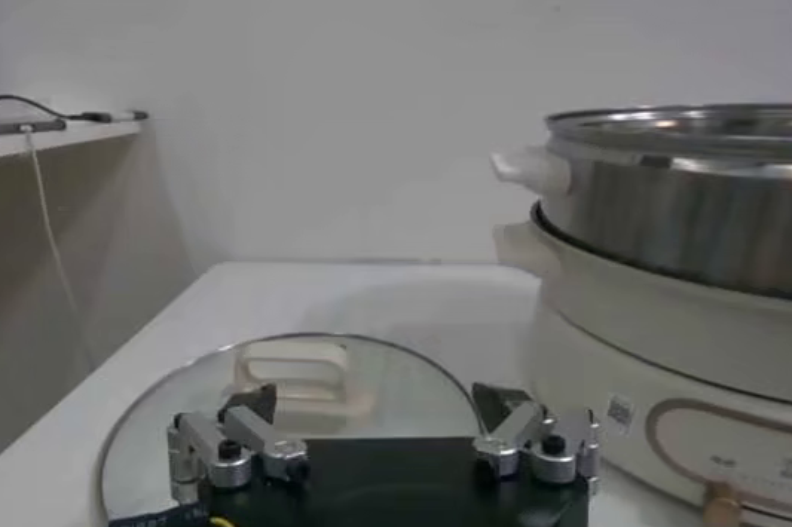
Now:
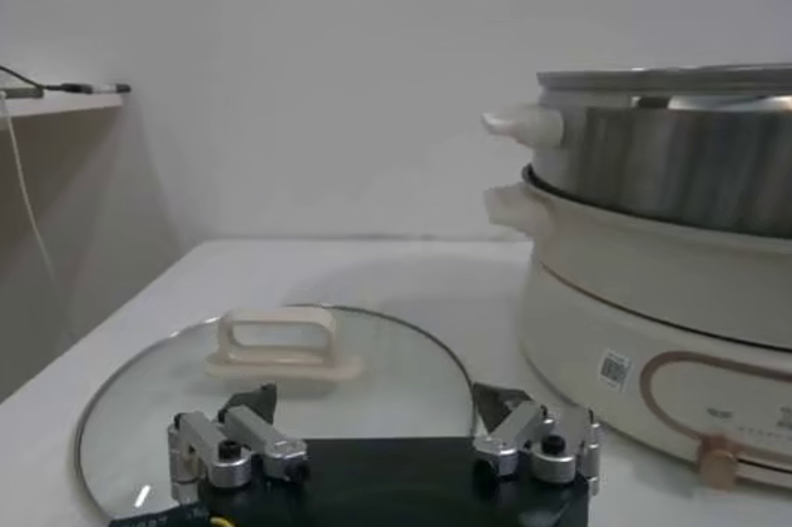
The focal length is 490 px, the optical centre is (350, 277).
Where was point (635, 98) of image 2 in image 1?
[639, 156]
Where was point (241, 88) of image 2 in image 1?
[255, 116]
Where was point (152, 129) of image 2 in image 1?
[168, 155]
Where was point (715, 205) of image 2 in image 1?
[717, 263]
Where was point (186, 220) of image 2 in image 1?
[200, 242]
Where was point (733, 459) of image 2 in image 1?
[737, 506]
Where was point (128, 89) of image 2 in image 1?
[146, 116]
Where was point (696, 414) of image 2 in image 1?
[700, 461]
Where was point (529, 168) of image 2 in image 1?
[538, 206]
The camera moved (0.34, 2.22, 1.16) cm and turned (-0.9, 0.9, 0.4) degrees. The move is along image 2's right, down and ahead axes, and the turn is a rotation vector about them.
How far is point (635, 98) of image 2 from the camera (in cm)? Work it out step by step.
Same point in image 1: (639, 156)
Lens distortion: small
Corrected for the turn = (639, 156) rotated by (0.9, -0.9, -0.4) degrees = (629, 147)
Shift in y = 147 - 98 = 49 px
Pixels from centre = 147 - 277 = -130 px
Depth = (focal length * move down - pixels from centre * move ahead) / shift = (490 * 2.22 - (-130) * 1.16) / 49 = (1087.8 - (-150.8)) / 49 = 1238.6 / 49 = 25.3 cm
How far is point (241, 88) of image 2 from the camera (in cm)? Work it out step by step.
Same point in image 1: (255, 116)
Lens distortion: small
Corrected for the turn = (255, 116) rotated by (0.9, -0.9, -0.4) degrees = (245, 108)
Shift in y = 108 - 88 = 20 px
Pixels from centre = 108 - 277 = -169 px
Depth = (focal length * move down - pixels from centre * move ahead) / shift = (490 * 2.22 - (-169) * 1.16) / 20 = (1087.8 - (-196.04)) / 20 = 1283.84 / 20 = 64.2 cm
